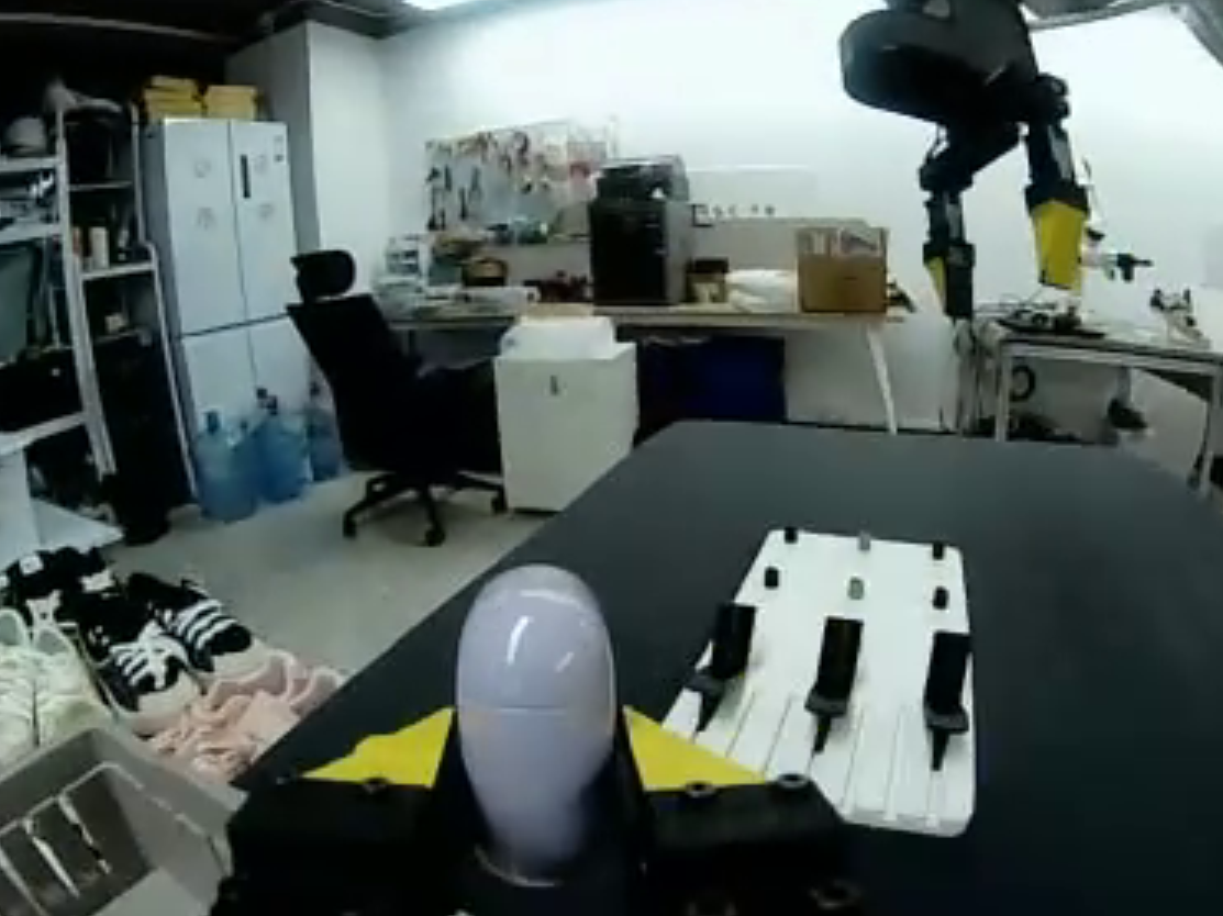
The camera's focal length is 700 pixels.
[INFO] width across the case: 23 mm
